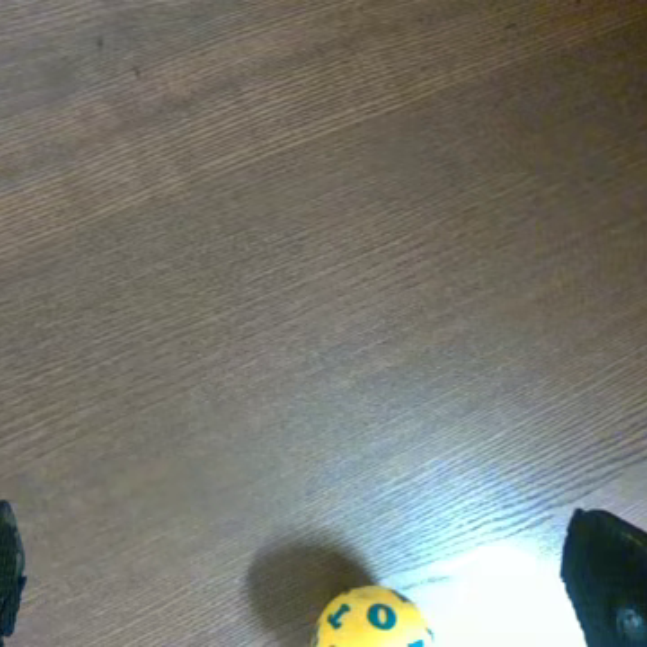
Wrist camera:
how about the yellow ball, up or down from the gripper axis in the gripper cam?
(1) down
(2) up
1
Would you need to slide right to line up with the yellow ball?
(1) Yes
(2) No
1
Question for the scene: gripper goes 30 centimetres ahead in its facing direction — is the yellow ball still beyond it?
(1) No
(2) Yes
1
